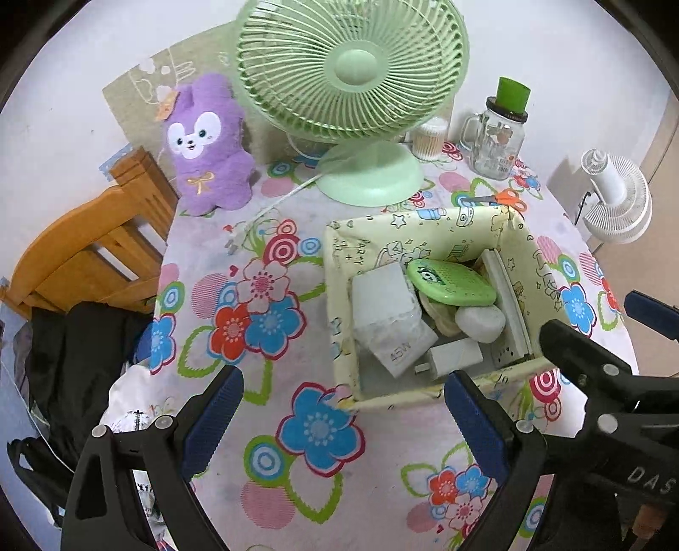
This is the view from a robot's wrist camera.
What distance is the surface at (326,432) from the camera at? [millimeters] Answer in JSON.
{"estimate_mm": 228}

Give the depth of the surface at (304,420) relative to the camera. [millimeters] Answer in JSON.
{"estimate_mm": 235}

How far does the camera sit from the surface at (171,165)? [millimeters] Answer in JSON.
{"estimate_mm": 364}

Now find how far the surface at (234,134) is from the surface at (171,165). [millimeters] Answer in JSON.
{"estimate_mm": 176}

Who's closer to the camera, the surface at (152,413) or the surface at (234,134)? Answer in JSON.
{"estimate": "surface at (152,413)"}

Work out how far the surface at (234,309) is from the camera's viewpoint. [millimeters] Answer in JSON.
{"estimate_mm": 297}

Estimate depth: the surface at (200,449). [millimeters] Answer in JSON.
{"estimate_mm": 69}

